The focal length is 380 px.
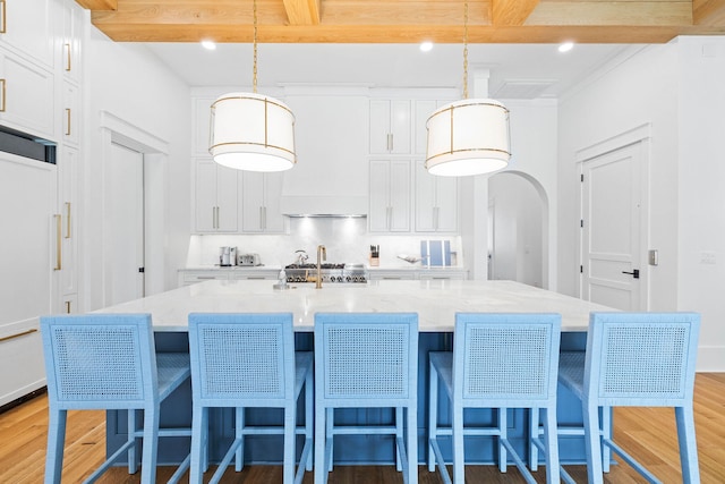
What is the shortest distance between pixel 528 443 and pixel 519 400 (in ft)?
2.33

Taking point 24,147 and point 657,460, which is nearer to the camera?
point 657,460

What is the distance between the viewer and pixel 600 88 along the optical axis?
4.23 m

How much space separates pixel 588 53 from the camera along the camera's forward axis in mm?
3924

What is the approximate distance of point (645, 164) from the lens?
144 inches

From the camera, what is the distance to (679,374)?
154 cm

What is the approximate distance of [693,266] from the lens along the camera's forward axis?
332cm

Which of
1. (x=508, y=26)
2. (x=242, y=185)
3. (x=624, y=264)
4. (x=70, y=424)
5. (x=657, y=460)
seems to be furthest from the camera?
(x=242, y=185)

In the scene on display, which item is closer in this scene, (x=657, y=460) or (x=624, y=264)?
(x=657, y=460)

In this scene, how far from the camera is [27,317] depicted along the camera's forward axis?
2750 mm

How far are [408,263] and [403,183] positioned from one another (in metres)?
1.07

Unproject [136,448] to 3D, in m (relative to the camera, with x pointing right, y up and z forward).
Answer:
(-1.18, -1.07, 1.99)

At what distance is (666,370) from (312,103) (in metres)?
4.28

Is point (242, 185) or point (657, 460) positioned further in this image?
point (242, 185)

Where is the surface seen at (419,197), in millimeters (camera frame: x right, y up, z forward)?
(740, 571, 4941)

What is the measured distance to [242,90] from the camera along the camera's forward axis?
4.86 metres

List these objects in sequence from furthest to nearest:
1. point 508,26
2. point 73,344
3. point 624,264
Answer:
point 624,264 > point 508,26 > point 73,344

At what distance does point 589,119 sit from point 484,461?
13.2ft

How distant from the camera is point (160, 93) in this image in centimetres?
421

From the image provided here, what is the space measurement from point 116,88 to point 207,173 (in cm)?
154

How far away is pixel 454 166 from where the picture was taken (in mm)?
2236

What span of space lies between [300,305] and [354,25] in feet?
7.79

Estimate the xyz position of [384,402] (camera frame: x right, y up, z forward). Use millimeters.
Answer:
(91, -659, 1566)
